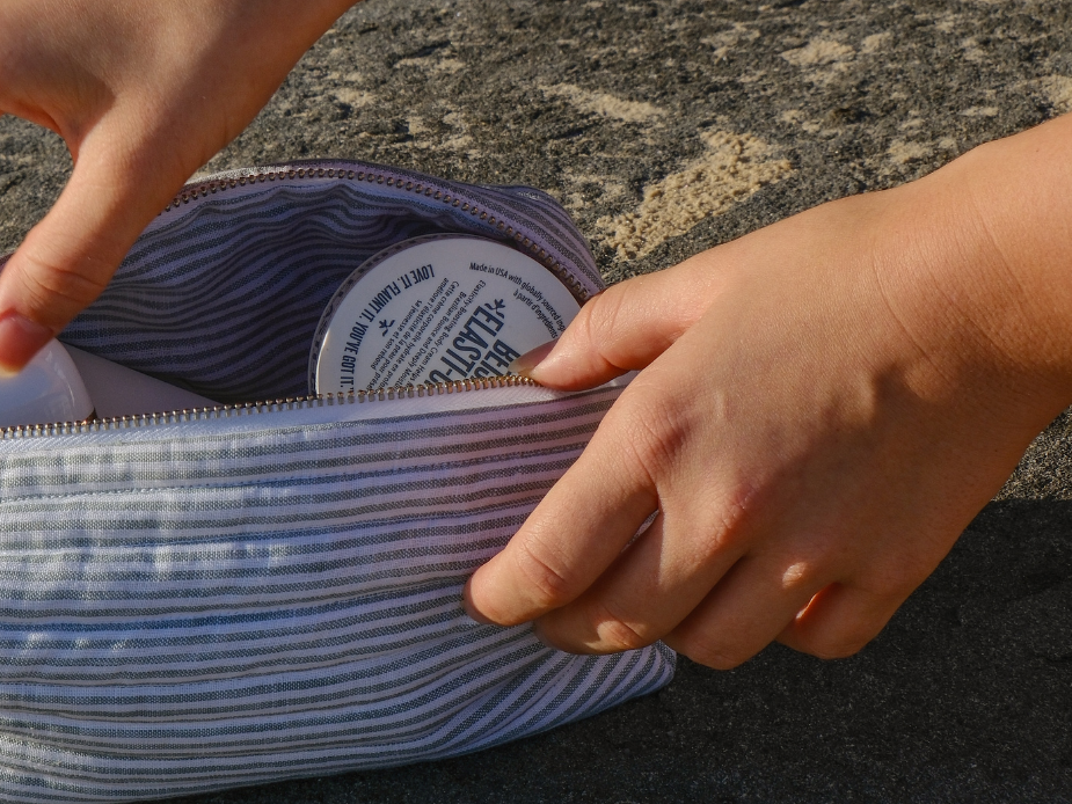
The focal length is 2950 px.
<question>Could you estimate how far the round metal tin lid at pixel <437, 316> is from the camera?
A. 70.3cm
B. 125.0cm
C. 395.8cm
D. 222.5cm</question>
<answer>A.</answer>
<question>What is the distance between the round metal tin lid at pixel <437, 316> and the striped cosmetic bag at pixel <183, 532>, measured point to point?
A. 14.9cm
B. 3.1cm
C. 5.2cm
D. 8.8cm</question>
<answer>D.</answer>
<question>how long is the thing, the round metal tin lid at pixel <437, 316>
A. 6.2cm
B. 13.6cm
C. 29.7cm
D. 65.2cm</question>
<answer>A.</answer>
